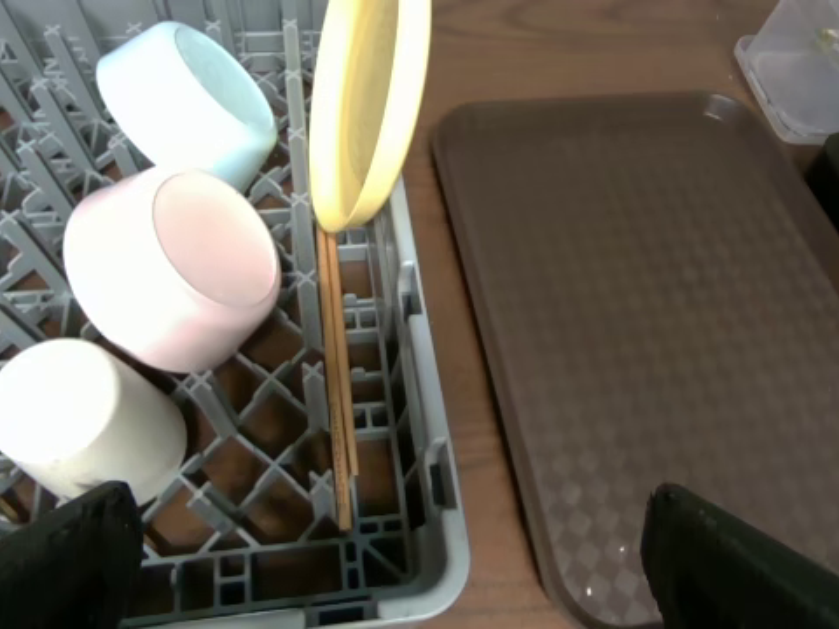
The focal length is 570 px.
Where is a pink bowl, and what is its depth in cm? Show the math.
Position in the image: (168, 247)
Edges: (98, 191), (246, 338)
Span in the image = √((246 - 98)² + (338 - 191)²) = 209 px
Physical span ≈ 10.6 cm
Distance = focal length · physical span / span in the image = 570 · 10.6 / 209 = 28.9 cm
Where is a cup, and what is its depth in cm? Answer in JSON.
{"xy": [88, 427], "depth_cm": 24.2}
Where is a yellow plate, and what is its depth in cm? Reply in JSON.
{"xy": [371, 70], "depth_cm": 37.5}
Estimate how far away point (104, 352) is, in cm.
25.9
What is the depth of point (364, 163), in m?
0.367
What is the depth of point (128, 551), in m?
0.101
